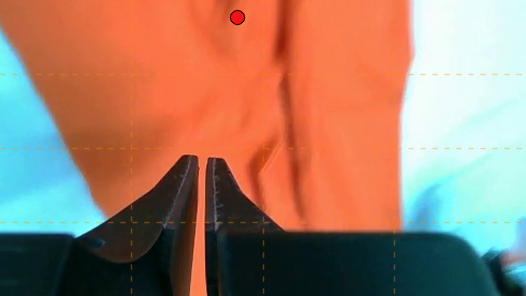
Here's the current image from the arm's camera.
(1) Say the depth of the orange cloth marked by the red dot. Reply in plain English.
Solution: The depth is 21.8 centimeters.
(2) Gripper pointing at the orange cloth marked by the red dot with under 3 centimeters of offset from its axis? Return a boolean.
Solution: true
